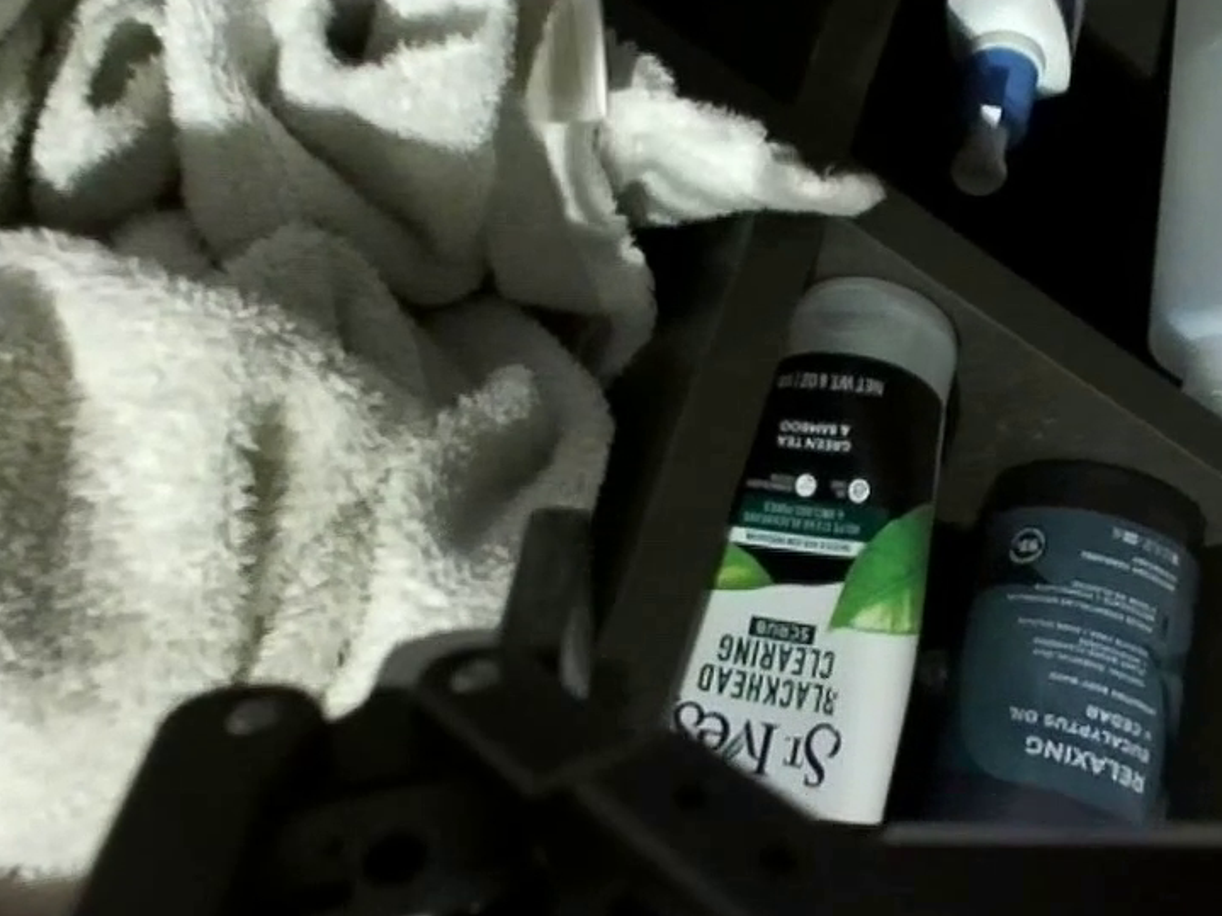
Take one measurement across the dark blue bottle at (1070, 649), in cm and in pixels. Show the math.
Real size ≈ 6.4 cm
Opposite edges: (961, 630), (1189, 671)
Apparent size = √((1189 - 961)² + (671 - 630)²) = 232 px
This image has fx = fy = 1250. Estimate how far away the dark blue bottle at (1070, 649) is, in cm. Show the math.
Depth = focal length × real size / apparent size = 1250 × 6.4 / 232 = 34.5 cm
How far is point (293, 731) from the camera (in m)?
0.105
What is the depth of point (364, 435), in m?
0.213
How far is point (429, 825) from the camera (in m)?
0.113
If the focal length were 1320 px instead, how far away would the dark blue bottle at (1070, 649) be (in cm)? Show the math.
Depth = focal length × real size / apparent size = 1320 × 6.4 / 232 = 36.4 cm
